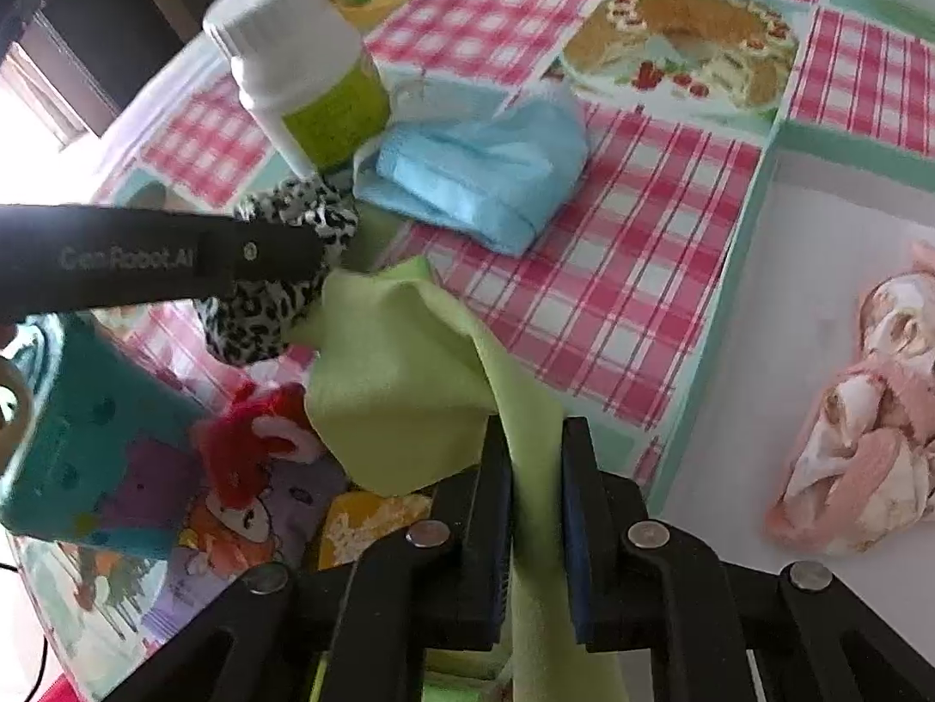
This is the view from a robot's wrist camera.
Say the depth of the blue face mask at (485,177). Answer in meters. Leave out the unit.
0.187
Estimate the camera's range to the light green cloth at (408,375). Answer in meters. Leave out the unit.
0.118
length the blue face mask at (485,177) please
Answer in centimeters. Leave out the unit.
8.5
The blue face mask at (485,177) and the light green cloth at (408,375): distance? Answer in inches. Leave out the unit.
3.6
